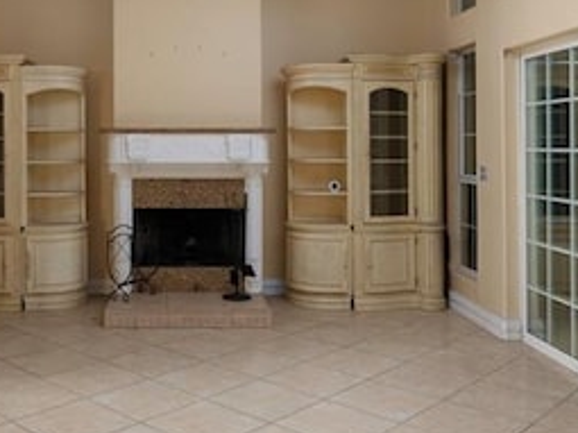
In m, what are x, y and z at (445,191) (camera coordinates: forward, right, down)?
(6.10, 1.32, -0.25)

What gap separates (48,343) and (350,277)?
2.56 meters

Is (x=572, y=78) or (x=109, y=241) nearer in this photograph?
(x=572, y=78)

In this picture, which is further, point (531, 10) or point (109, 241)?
point (109, 241)

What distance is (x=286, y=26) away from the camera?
6173 mm

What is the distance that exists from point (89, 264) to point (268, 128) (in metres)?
2.10

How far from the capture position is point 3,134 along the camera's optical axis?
536 cm

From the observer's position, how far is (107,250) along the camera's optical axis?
5687 mm

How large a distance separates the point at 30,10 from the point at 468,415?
193 inches

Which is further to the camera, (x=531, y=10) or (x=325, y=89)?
(x=325, y=89)

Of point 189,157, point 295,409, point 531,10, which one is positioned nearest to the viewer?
point 295,409

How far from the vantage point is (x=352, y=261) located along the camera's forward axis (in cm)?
584

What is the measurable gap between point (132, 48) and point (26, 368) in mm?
2790

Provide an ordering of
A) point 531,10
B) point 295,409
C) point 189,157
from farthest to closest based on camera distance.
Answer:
point 189,157 → point 531,10 → point 295,409

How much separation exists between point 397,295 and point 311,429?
2668 mm

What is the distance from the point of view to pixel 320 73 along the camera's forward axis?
5720 millimetres

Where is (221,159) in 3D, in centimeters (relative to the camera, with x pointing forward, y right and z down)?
(545, -59, -48)

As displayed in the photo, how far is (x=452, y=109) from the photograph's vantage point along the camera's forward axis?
19.6ft

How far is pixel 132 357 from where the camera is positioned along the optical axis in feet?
14.5

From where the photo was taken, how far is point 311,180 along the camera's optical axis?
6107 mm

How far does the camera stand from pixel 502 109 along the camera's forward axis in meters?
4.98

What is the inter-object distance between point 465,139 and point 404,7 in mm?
1413

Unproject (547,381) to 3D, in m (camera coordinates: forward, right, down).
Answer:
(4.31, 1.47, 0.94)
